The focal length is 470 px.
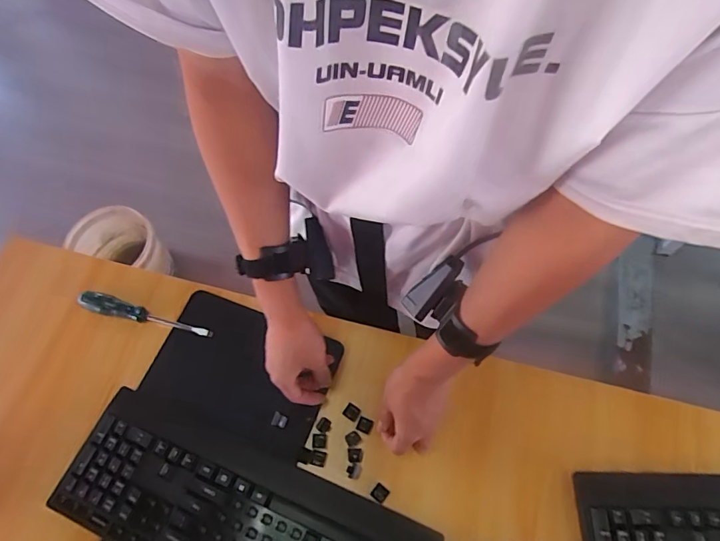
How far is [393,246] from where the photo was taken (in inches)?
17.60

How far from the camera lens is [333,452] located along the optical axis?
0.572 metres

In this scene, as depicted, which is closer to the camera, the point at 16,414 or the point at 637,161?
the point at 637,161

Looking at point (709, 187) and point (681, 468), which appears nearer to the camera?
point (709, 187)

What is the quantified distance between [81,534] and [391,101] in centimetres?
59.0

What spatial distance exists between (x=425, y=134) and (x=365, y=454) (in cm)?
41.3

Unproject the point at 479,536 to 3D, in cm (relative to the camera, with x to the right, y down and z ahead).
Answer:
(13.2, 29.4, 51.8)

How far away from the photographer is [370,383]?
1.992 feet

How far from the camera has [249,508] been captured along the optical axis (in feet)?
1.765

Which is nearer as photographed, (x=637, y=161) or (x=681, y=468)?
(x=637, y=161)

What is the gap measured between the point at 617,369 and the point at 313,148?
47.65 inches

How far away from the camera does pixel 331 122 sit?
30.5 cm

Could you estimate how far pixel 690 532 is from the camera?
49.0 cm

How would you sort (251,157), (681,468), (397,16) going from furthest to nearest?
(681,468) > (251,157) > (397,16)

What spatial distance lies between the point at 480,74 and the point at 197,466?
52.4 centimetres

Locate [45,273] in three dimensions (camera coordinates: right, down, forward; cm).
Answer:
(-46.8, 0.4, 69.7)

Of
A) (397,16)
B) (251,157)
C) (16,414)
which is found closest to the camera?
(397,16)

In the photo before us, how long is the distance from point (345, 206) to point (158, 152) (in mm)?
1893

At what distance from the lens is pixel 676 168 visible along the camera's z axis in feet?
0.873

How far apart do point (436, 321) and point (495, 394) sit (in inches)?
6.66

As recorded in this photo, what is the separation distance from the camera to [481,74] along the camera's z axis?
0.232m

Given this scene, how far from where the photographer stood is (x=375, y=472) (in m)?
0.559

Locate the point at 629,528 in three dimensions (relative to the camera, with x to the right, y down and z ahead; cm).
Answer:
(28.5, 27.2, 49.6)
